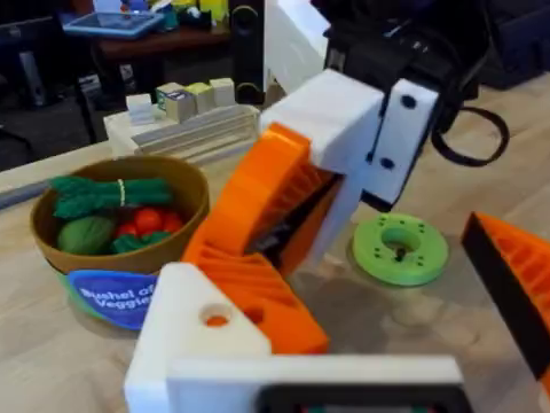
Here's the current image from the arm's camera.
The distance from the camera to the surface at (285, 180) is one hundred sixty millimetres.
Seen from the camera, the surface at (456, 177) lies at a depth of five hundred thirty-one millimetres.
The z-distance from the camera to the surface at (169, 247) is two hundred ninety-three millimetres.
